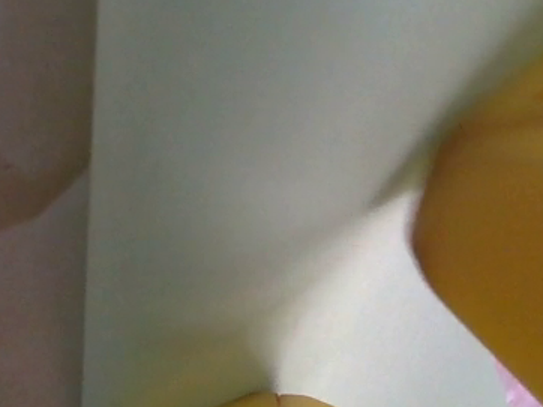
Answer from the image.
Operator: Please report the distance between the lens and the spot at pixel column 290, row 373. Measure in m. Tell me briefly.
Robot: The spot at pixel column 290, row 373 has a depth from the camera of 0.093 m.
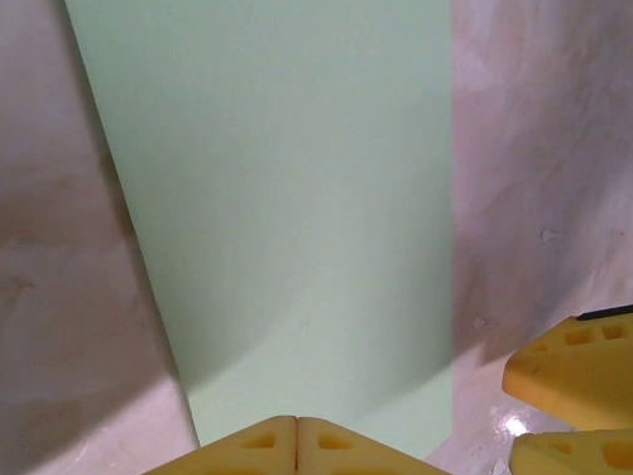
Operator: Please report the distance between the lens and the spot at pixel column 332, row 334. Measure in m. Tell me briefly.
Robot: The spot at pixel column 332, row 334 has a depth from the camera of 0.133 m.
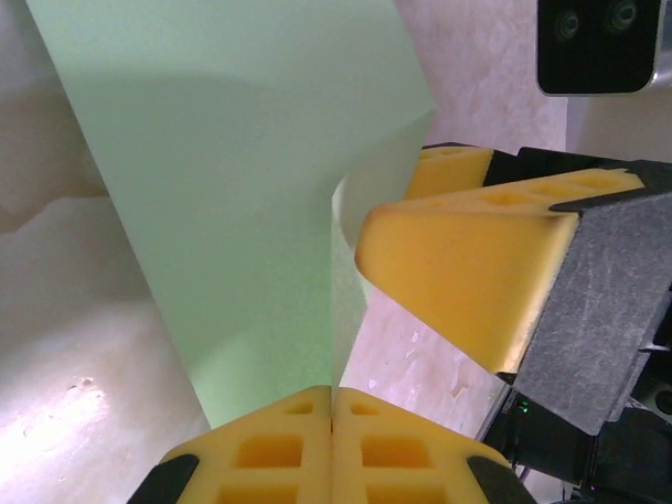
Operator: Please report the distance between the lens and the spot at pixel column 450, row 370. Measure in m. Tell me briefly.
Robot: The spot at pixel column 450, row 370 has a depth from the camera of 0.305 m.
